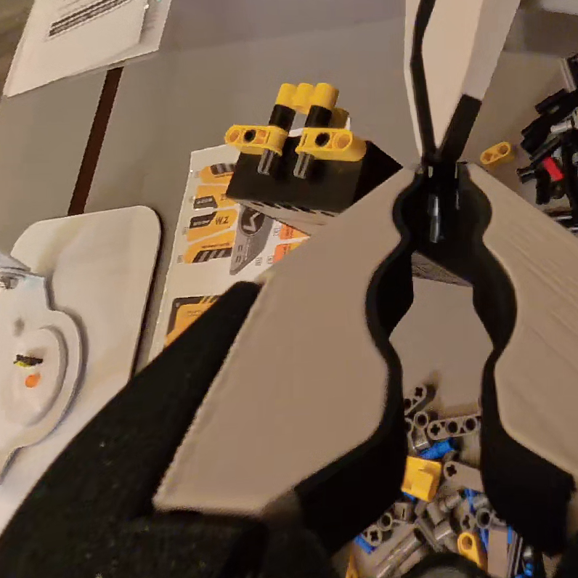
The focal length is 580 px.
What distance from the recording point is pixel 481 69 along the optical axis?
4.91 inches

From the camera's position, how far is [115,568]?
68 millimetres

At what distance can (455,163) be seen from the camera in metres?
0.14

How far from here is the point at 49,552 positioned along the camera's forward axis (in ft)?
0.23

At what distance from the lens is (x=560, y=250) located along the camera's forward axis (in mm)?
94

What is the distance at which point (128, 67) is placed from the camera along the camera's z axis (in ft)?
1.63

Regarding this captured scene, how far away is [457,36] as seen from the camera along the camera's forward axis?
12.5 cm
